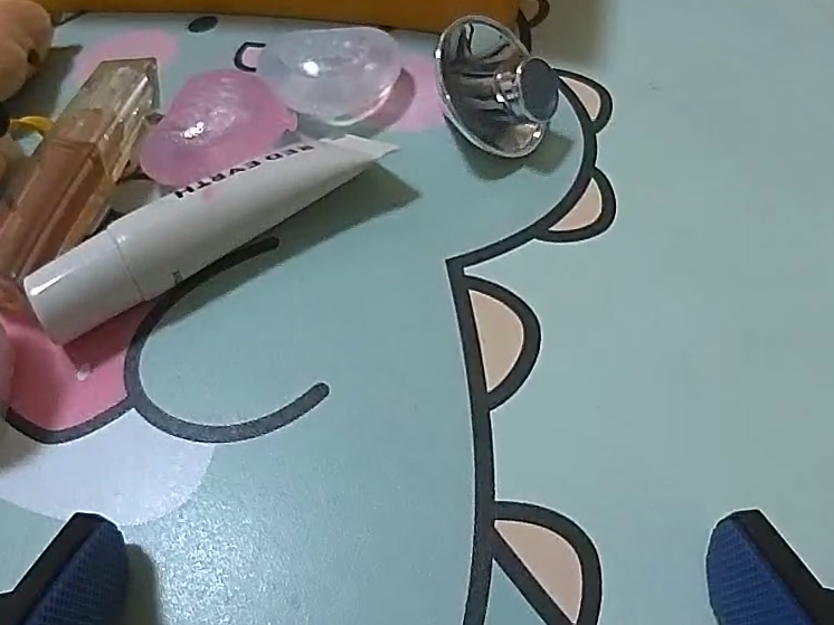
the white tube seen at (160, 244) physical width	16 mm
